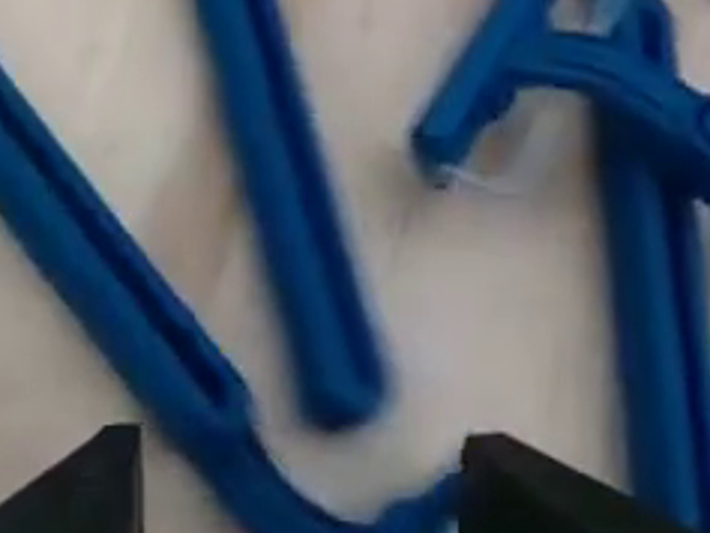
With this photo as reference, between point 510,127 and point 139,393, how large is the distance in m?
0.067

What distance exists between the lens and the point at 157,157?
0.132m

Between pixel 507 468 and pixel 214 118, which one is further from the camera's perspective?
pixel 214 118

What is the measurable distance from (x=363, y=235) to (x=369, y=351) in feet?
0.058

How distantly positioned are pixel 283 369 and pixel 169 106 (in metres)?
0.041

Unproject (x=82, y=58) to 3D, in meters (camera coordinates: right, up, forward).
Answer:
(-0.039, 0.030, 0.134)

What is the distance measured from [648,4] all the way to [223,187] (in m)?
0.070

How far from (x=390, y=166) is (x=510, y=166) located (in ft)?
0.058

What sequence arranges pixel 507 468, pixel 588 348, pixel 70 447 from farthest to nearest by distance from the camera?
pixel 588 348
pixel 70 447
pixel 507 468

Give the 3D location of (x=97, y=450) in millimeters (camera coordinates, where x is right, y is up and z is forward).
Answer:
(-26, -18, 93)

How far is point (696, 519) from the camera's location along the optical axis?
4.90 inches

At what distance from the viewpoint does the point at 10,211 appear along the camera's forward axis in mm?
122

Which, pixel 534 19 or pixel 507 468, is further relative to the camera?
pixel 534 19

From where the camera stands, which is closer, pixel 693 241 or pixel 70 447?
pixel 70 447

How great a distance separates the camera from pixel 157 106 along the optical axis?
13.5 cm

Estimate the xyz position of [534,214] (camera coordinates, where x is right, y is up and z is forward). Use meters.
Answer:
(0.025, 0.007, 0.143)

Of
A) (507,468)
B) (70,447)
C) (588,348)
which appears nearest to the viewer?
(507,468)

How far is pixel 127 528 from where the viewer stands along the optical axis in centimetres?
8.8

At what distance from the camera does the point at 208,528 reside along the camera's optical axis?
0.383 feet

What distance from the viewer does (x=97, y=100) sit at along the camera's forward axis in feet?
0.435

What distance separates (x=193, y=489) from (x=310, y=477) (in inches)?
0.59

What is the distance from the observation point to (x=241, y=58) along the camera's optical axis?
0.134m

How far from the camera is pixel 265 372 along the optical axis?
12.5 cm
